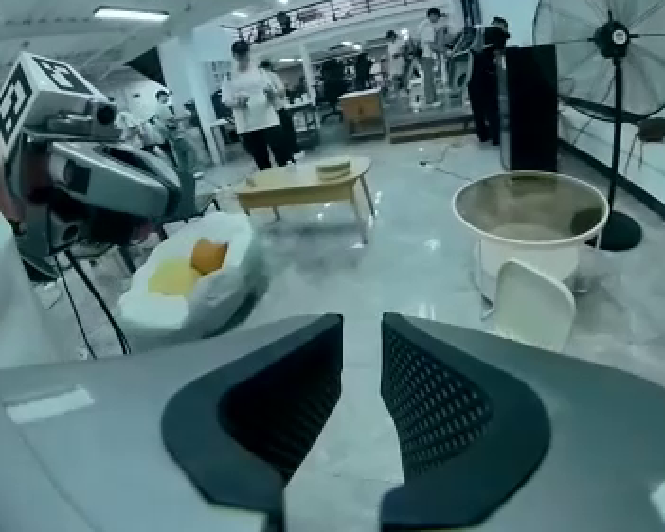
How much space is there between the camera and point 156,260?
175.6 centimetres

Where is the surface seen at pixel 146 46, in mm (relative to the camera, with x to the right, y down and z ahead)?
(-3772, -3876, 3911)

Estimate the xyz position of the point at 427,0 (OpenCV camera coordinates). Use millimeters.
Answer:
(1718, -4753, 3533)

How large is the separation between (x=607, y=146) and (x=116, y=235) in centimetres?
277.0

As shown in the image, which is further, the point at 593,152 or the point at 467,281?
the point at 593,152

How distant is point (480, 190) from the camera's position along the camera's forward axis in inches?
46.63

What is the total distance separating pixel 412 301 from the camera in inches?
53.09

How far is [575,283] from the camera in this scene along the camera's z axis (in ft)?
3.52

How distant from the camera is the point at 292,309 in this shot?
59.78 inches

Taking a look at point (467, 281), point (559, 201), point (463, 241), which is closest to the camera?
point (559, 201)

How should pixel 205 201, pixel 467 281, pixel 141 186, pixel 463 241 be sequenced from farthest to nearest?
1. pixel 205 201
2. pixel 463 241
3. pixel 467 281
4. pixel 141 186

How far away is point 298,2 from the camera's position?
383.3cm

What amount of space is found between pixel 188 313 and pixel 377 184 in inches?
77.16

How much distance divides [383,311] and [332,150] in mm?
3387

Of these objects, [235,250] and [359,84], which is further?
[359,84]

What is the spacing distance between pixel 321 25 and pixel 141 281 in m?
5.10

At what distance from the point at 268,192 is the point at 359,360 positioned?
1161mm

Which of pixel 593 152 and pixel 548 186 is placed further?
pixel 593 152

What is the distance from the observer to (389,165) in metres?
2.96

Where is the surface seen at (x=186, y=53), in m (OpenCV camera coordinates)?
(-2.807, -3.613, 3.947)

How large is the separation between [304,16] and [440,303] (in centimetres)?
564.8

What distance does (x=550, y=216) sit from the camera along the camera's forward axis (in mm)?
1111

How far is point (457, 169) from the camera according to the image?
243.9 centimetres
